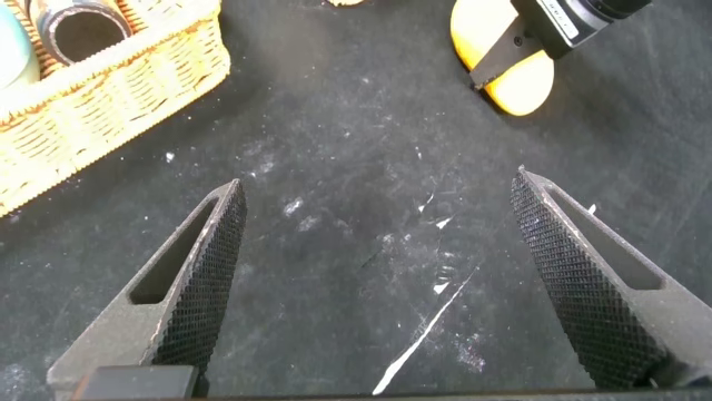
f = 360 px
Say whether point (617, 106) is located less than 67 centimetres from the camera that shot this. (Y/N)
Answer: Y
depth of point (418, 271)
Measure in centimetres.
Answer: approximately 24.2 centimetres
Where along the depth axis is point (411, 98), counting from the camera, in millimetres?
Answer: approximately 296 millimetres
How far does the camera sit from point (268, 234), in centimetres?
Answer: approximately 23.4 centimetres
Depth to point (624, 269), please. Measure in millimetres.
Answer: approximately 80 millimetres
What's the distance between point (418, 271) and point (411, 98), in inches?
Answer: approximately 5.6 inches
